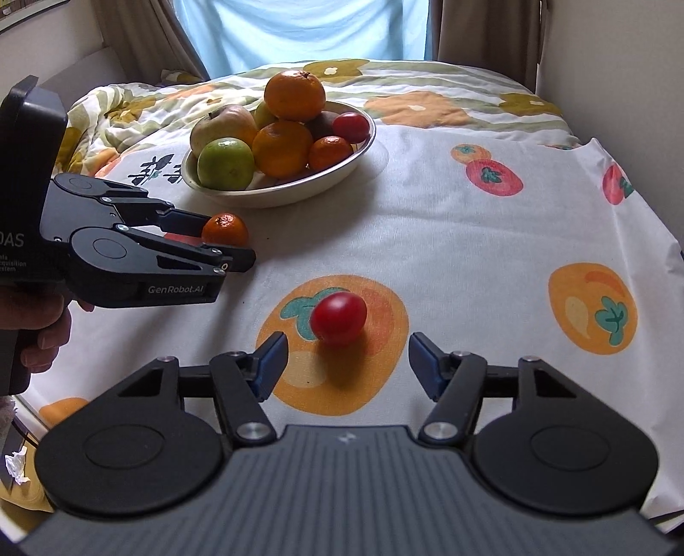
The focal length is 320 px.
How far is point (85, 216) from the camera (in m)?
0.128
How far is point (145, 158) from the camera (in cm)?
39.0
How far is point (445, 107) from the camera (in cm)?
80.5
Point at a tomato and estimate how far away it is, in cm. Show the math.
Position in the image: (338, 318)
Edges: (325, 344), (352, 292)
Apparent size = sqrt((352 - 325)^2 + (344 - 292)^2) = 59 px
True size ≈ 3.4 cm
Depth = focal length * true size / apparent size = 320 * 3.4 / 59 = 18.4 cm
